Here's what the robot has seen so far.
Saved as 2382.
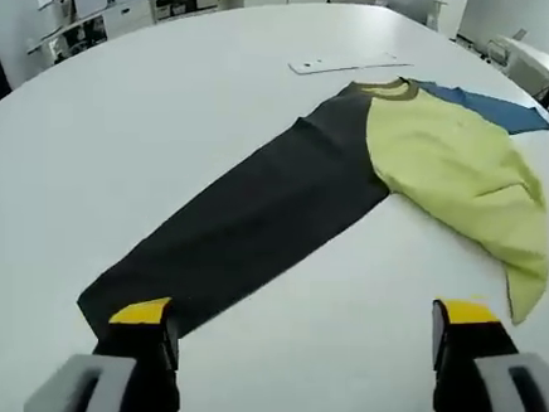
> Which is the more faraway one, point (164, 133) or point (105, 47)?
point (105, 47)
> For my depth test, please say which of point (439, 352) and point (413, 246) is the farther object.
point (413, 246)
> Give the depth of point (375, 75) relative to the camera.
42.1 cm
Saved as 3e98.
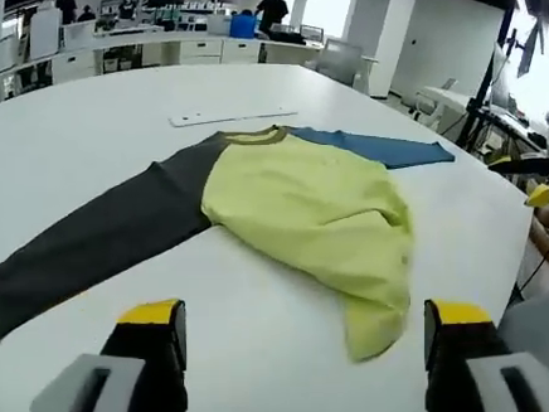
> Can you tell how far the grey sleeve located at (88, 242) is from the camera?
22.9 cm
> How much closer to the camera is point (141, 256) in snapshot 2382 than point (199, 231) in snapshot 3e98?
5.9 cm
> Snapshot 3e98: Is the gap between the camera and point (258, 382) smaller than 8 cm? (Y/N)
N
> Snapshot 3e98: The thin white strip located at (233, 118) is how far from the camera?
52.4 cm
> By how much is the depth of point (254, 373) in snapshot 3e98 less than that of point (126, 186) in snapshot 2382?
9.6 cm
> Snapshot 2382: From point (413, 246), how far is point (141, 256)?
24.7 cm
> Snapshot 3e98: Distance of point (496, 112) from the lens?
62.3 cm
